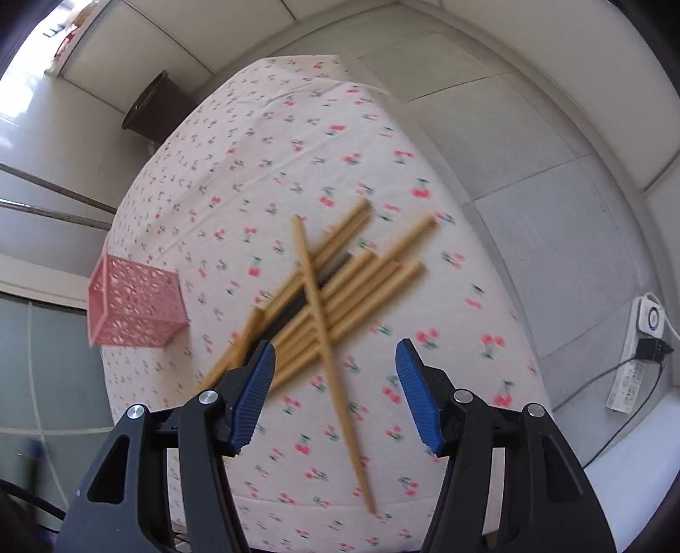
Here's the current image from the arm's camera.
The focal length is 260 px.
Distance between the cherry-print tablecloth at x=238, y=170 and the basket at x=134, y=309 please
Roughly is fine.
179 millimeters.
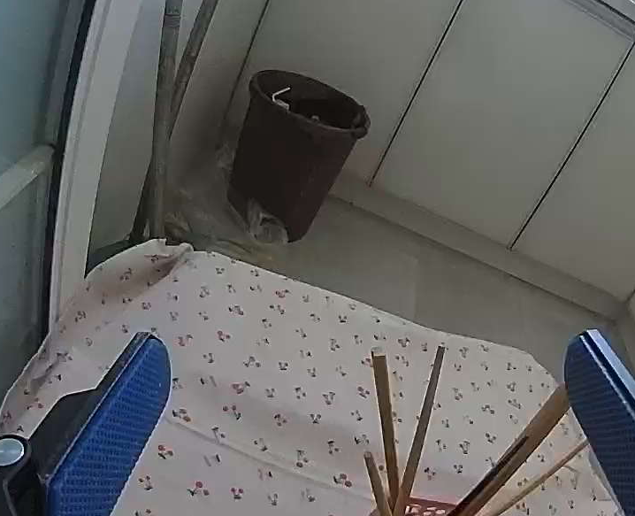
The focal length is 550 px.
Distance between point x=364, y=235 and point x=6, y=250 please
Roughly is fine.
1034 millimeters.
